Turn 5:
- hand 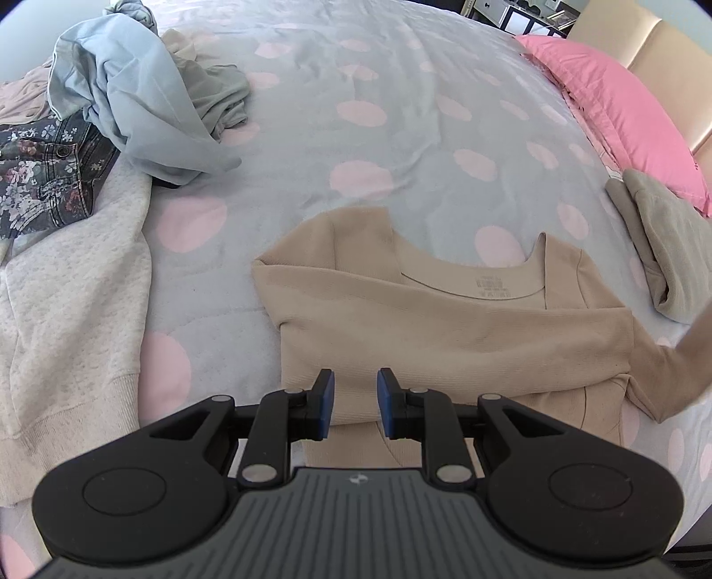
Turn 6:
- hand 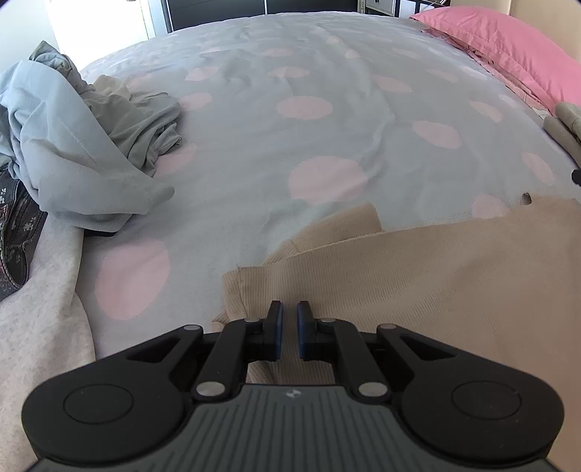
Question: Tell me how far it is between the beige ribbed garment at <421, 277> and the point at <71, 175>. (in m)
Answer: 0.254 metres

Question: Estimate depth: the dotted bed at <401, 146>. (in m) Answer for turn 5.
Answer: 0.403 metres

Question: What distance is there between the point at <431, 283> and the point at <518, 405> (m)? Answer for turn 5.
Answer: 0.230 metres

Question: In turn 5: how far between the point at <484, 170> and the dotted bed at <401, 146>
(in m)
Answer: 0.126 metres

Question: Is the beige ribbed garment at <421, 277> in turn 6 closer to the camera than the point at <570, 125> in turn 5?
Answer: yes

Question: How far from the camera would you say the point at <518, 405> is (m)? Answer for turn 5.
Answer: 0.086 metres

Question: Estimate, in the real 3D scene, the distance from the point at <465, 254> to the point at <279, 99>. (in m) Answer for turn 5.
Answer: 0.333 metres

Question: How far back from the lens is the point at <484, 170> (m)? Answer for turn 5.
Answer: 0.422 metres

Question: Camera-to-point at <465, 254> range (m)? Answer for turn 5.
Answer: 0.340 metres

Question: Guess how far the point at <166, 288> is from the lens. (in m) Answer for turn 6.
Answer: 0.181 metres

